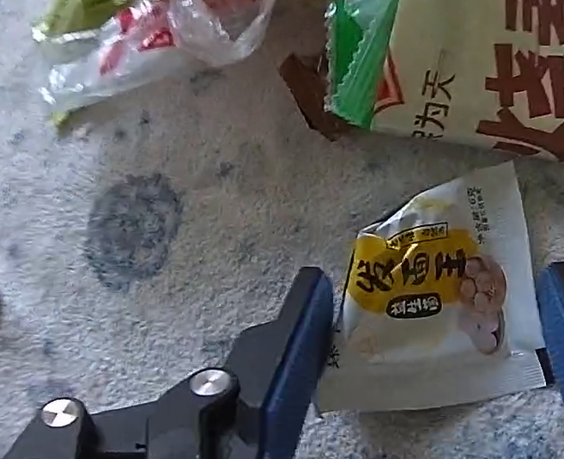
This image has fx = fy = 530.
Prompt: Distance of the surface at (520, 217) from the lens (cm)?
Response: 11.5

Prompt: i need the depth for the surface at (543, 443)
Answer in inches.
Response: 3.9

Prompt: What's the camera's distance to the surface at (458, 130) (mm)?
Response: 117

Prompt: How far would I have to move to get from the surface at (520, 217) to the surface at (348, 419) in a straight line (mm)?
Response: 63

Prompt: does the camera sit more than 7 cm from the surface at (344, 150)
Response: Yes.

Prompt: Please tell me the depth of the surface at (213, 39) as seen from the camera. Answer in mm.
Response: 124

